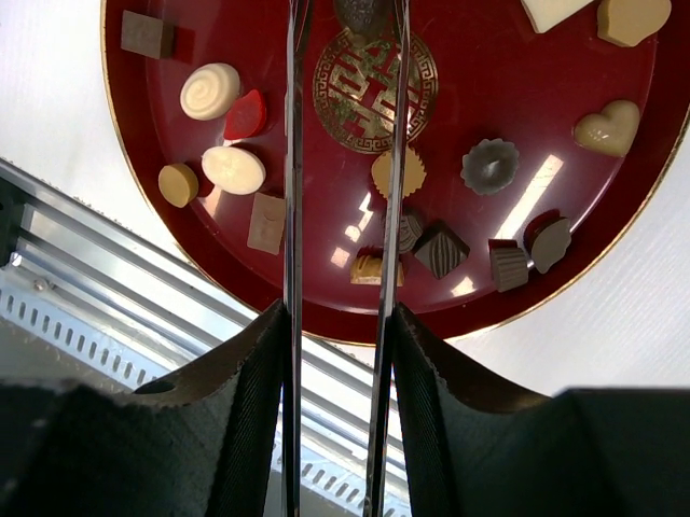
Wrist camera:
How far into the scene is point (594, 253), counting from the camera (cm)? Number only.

22.2

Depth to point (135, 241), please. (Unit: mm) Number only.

303

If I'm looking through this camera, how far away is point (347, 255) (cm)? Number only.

27.2

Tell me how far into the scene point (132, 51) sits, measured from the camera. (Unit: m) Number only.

0.234

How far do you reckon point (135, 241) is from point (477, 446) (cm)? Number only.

30.4

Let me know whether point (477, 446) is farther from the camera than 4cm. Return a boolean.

true

